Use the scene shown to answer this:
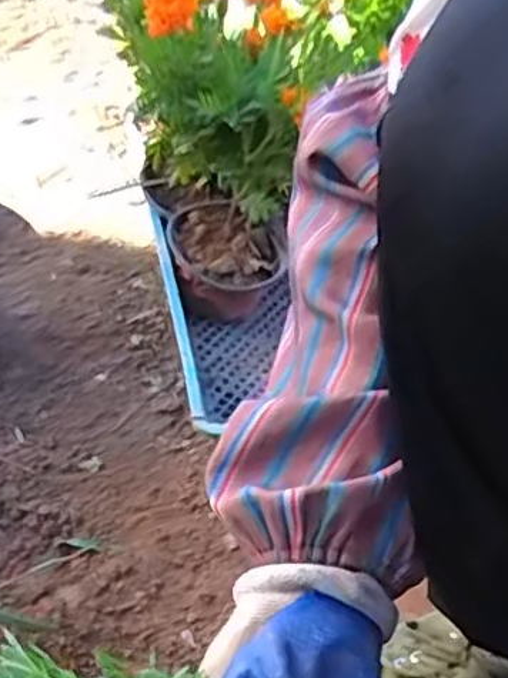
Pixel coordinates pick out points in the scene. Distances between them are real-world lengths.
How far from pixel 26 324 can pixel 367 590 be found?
0.47m

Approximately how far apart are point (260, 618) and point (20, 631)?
0.24 meters

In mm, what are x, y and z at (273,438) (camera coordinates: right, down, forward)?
(8, 44, 348)

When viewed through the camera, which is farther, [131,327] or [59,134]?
[59,134]

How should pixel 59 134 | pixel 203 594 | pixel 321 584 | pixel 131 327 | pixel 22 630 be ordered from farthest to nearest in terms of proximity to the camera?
pixel 59 134, pixel 131 327, pixel 203 594, pixel 22 630, pixel 321 584

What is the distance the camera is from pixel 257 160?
2.081ft

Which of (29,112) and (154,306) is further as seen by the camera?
(29,112)

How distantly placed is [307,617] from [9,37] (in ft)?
3.02

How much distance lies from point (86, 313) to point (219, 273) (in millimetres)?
133

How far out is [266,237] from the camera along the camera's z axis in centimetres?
70.7

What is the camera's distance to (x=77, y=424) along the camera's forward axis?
2.102ft

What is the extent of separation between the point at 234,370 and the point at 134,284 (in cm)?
13.8

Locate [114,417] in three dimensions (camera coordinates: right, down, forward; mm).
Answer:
(-113, 64, 648)

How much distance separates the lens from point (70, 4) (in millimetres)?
1074

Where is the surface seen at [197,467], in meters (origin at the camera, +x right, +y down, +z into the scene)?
(-0.043, 0.100, 0.618)

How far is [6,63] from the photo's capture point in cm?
100.6

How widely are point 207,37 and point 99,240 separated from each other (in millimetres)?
238

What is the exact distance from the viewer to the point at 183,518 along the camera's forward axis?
582mm

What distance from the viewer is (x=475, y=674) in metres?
0.43

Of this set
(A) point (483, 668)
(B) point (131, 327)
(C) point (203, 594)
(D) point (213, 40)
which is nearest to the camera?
(A) point (483, 668)

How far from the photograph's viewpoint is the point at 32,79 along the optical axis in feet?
3.23

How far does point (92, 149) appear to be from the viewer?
90.1 cm

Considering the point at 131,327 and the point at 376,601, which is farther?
the point at 131,327
